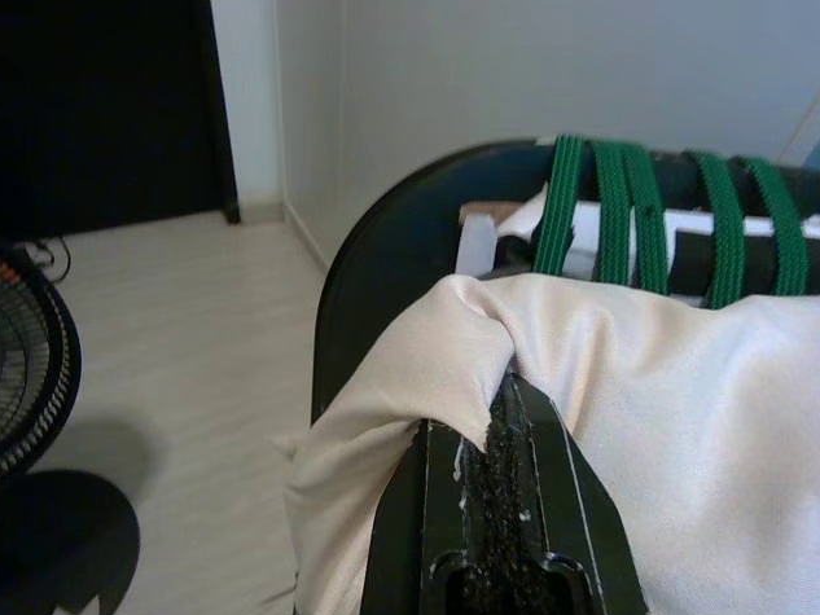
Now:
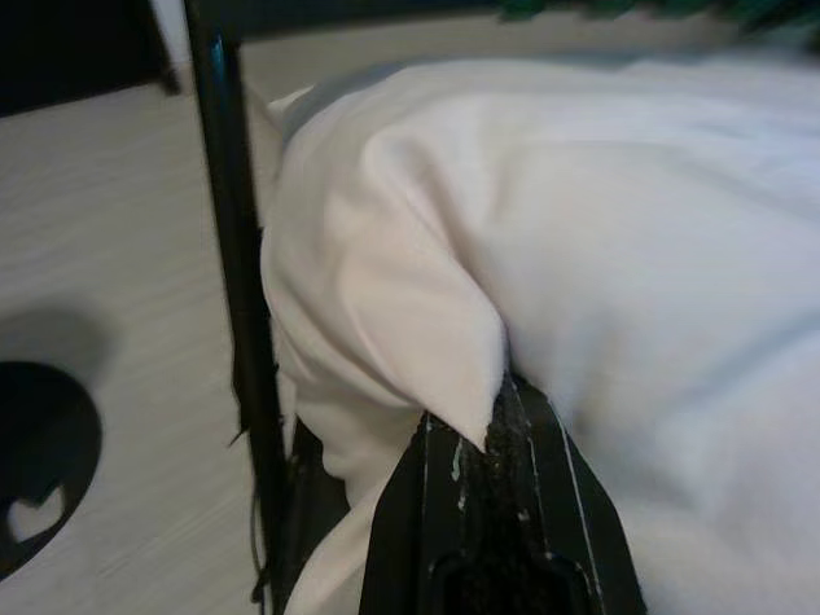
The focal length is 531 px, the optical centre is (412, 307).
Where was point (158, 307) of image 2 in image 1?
[202, 429]
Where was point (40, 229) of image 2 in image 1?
[108, 344]
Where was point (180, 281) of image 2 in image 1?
[223, 407]
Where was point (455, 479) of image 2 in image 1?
on the gripper
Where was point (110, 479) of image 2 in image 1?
[143, 594]
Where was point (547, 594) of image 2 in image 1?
on the gripper
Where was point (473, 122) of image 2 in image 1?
hidden
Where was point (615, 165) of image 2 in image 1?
hidden
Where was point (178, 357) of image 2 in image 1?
[214, 479]
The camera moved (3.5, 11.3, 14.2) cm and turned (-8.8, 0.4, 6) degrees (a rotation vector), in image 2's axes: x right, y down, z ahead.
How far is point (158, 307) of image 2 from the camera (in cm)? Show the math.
Same point in image 1: (202, 429)
Lens distortion: small
Without the rotation = (202, 429) rotated by (8.8, -0.4, -6) degrees = (213, 367)
Parallax in y = 367 - 307 = 60 px
Pixels from centre = 367 - 307 = 60 px
Depth = (focal length × move down - pixels from centre × move ahead) / parallax = (531 × 11.3 - 60 × 14.2) / 60 = (6000.3 - 852) / 60 = 5148.3 / 60 = 85.8 cm
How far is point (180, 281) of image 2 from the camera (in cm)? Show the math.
Same point in image 1: (223, 407)
Lens distortion: small
Without the rotation = (223, 407) rotated by (8.8, -0.4, -6) degrees = (230, 344)
Parallax in y = 344 - 281 = 63 px
Pixels from centre = 344 - 307 = 37 px
Depth = (focal length × move down - pixels from centre × move ahead) / parallax = (531 × 11.3 - 37 × 14.2) / 63 = (6000.3 - 525.4) / 63 = 5474.9 / 63 = 86.9 cm
